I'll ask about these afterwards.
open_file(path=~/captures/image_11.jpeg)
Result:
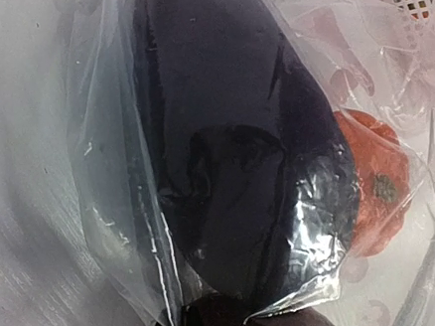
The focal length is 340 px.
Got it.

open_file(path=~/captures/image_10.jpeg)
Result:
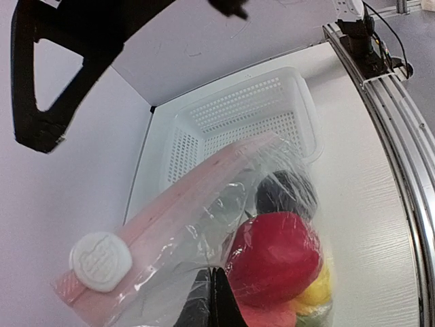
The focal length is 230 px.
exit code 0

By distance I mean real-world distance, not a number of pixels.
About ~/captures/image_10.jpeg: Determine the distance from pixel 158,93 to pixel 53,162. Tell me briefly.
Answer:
~51.8 cm
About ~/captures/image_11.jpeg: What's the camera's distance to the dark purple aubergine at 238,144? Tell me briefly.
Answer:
It's 10.6 cm away.
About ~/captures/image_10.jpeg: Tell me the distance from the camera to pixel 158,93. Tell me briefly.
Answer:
90.6 cm from the camera.
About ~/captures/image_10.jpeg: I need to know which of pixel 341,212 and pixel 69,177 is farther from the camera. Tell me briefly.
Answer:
My answer is pixel 69,177.
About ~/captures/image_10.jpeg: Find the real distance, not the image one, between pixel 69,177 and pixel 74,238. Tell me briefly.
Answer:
16.7 cm or so.
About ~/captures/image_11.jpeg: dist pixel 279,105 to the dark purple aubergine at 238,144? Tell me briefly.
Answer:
Approximately 2.0 cm.
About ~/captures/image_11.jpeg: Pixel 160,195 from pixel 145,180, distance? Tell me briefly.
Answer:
Roughly 0.8 cm in a straight line.
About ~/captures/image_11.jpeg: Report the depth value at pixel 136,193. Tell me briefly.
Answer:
Its depth is about 11.5 cm.
